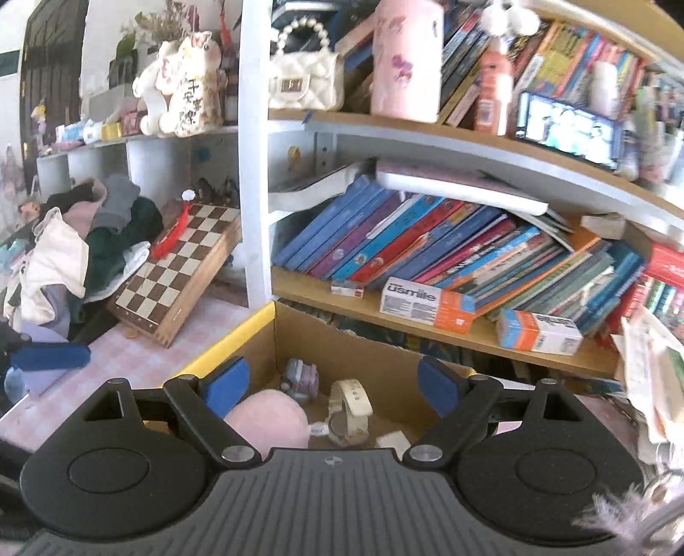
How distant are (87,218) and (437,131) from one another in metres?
0.615

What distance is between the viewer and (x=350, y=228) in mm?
503

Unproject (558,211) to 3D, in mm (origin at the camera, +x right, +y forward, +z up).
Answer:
(420, 478, 141)

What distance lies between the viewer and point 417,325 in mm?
476

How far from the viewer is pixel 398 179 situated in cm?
33.0

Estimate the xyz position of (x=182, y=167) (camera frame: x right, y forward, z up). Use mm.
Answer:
(-420, 767, 330)

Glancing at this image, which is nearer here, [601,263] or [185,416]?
[185,416]

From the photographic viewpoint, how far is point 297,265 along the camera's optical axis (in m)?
0.571

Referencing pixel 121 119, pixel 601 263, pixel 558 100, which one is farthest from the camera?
pixel 121 119

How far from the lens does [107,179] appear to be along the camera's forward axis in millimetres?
563

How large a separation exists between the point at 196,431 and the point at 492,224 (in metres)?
0.456

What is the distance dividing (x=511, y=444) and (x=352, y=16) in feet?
1.603

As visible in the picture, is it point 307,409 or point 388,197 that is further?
point 388,197

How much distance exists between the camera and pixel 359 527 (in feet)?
0.127

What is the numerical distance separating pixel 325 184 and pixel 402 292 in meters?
0.198

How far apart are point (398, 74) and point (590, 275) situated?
0.411m

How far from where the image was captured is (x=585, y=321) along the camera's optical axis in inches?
16.48

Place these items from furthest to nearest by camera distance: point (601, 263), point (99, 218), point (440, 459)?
1. point (99, 218)
2. point (601, 263)
3. point (440, 459)

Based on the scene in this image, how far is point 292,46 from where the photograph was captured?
1.210 ft

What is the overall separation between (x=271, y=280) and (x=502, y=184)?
0.425 metres

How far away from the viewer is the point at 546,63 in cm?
28.2

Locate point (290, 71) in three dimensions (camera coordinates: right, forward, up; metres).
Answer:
(-0.060, 0.361, 0.295)

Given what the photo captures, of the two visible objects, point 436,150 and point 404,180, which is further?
point 436,150
